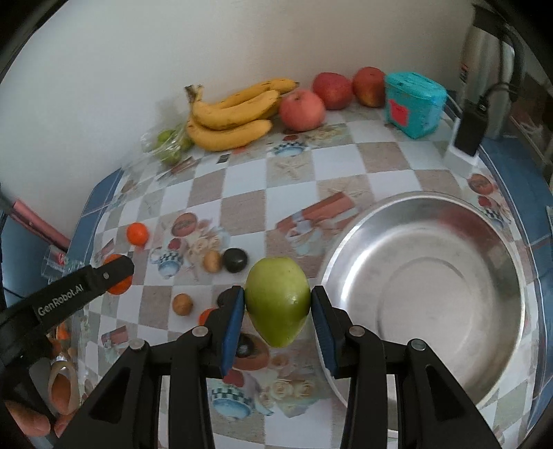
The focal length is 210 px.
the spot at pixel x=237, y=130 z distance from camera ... 32 cm.
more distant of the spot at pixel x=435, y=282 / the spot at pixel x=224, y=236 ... The spot at pixel x=224, y=236.
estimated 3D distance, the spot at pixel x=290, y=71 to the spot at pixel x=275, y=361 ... 49 cm.
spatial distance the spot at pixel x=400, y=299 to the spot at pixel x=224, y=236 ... 22 cm.
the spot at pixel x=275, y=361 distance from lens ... 18 cm.
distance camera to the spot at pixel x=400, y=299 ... 17 cm.
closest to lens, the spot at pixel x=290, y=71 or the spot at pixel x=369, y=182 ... The spot at pixel x=369, y=182.
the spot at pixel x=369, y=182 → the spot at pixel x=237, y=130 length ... 23 cm.
